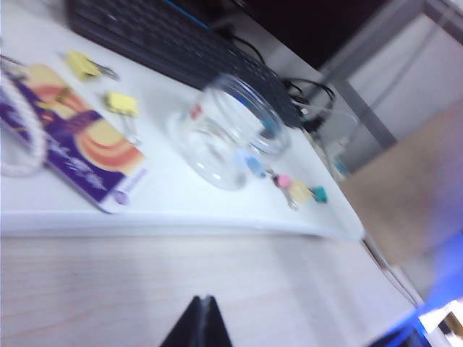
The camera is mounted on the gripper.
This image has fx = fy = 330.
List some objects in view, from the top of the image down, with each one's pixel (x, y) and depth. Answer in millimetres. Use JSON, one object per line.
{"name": "black keyboard", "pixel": [156, 35], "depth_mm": 376}
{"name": "yellow binder clip", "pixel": [83, 68], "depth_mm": 264}
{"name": "black cable", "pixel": [330, 92], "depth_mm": 868}
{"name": "yellow binder clip", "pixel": [124, 105], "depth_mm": 274}
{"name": "white cord loop", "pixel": [32, 123], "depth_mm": 178}
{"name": "clear glass jar", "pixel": [231, 134], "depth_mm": 282}
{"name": "purple orange card", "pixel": [90, 154], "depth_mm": 216}
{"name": "pink push pin", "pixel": [283, 181], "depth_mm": 417}

